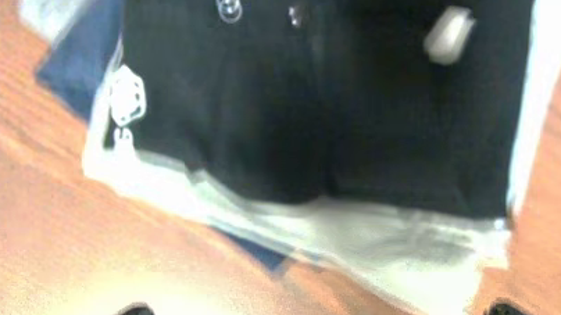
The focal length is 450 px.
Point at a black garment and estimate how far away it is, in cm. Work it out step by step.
Pixel: (307, 104)
Opposite edges: (124, 44), (523, 75)
Size in pixels = sqrt((523 - 124)^2 + (75 - 44)^2) = 400 px
Actual size: about 22.1 cm
Distance from the camera = focal length * actual size / size in pixels = 450 * 22.1 / 400 = 24.9 cm
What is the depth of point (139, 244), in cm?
30.4
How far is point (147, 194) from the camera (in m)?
0.280
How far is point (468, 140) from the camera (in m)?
0.259
